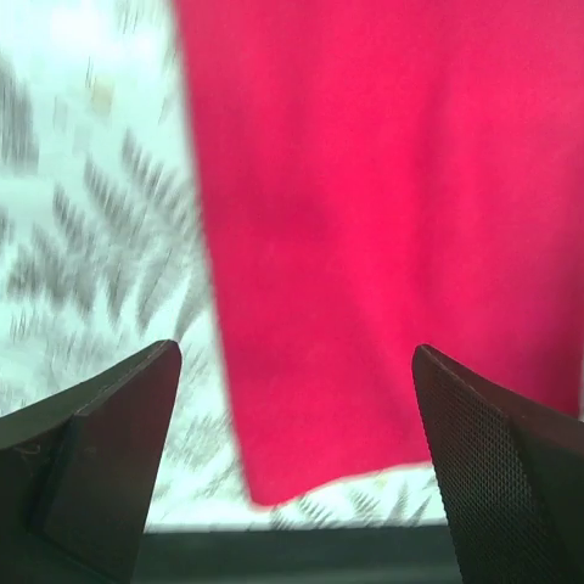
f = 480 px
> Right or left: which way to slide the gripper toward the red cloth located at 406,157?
The red cloth located at 406,157? right.
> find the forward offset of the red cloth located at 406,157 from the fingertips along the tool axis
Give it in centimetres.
The red cloth located at 406,157: 11 cm.
